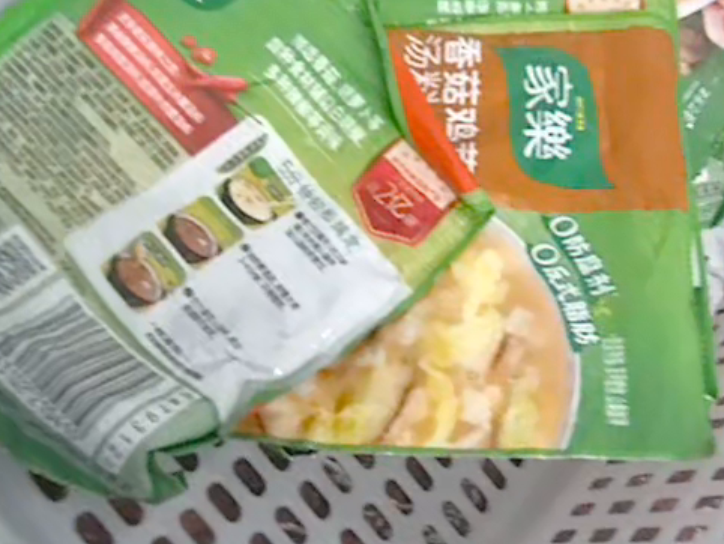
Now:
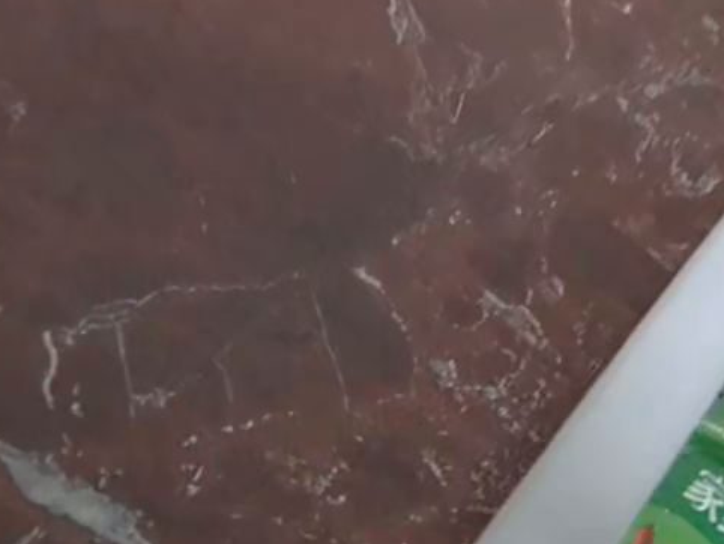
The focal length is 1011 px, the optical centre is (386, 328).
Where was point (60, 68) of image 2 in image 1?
out of view
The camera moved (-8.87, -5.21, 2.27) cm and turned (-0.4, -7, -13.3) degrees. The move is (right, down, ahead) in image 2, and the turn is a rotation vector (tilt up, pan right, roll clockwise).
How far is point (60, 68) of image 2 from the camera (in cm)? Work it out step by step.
Match in image 1: out of view, so can't triangulate
Depth by eye: about 21.7 cm
